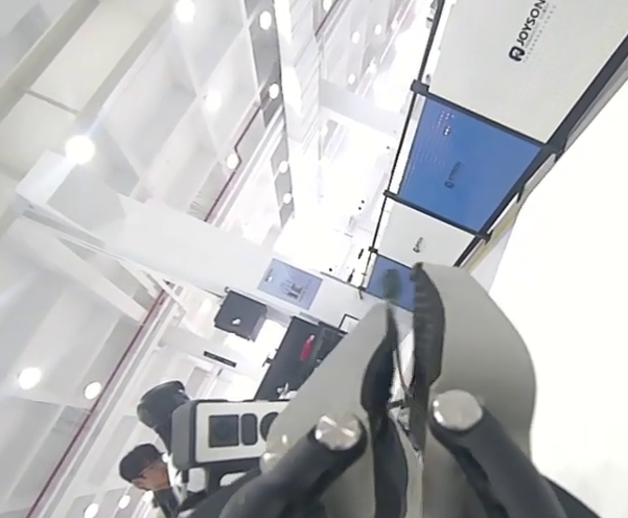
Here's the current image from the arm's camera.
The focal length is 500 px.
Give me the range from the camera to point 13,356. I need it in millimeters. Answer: about 7297 mm
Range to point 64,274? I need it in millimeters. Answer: about 7556 mm
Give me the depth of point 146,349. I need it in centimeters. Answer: about 904.6 cm
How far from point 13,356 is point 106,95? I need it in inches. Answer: about 148.6 in
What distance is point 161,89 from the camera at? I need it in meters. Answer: about 7.807 m
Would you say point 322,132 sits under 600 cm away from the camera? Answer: no
